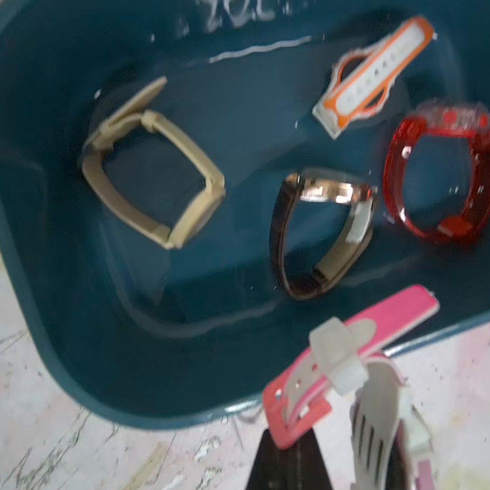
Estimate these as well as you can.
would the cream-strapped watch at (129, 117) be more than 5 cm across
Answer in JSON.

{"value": true}

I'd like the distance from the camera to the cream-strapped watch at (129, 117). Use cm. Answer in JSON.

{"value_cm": 16.7}

